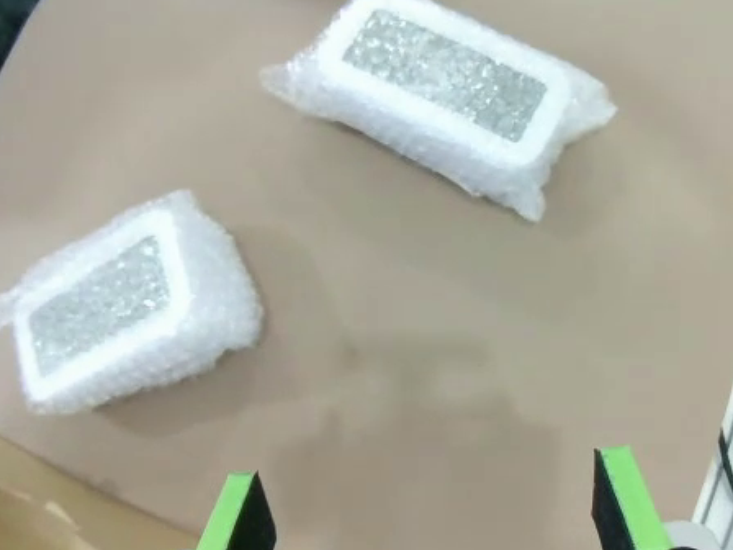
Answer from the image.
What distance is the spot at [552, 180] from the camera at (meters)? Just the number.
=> 0.348
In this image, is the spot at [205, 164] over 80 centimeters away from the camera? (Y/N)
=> N
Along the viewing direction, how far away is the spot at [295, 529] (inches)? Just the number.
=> 13.1
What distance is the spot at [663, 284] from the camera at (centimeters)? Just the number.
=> 33.0
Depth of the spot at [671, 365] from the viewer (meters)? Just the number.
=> 0.321
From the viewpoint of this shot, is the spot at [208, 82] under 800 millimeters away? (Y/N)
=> Y
